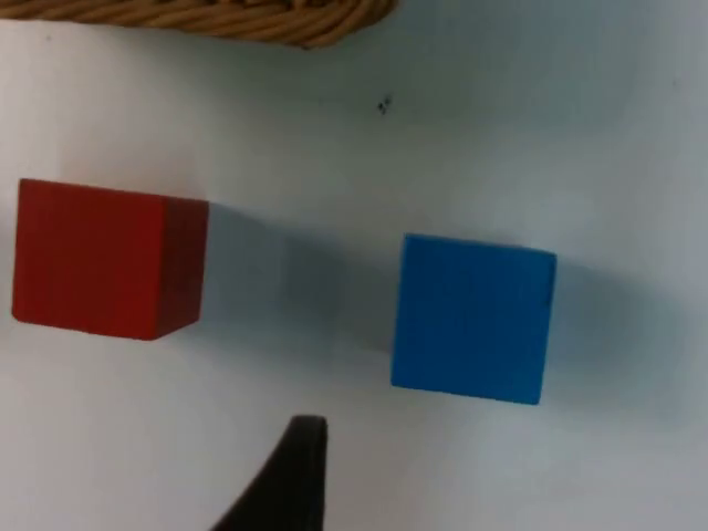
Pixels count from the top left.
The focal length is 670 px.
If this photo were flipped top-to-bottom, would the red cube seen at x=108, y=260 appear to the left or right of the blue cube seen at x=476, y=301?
Left
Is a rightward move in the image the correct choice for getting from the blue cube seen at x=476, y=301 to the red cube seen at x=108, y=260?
No
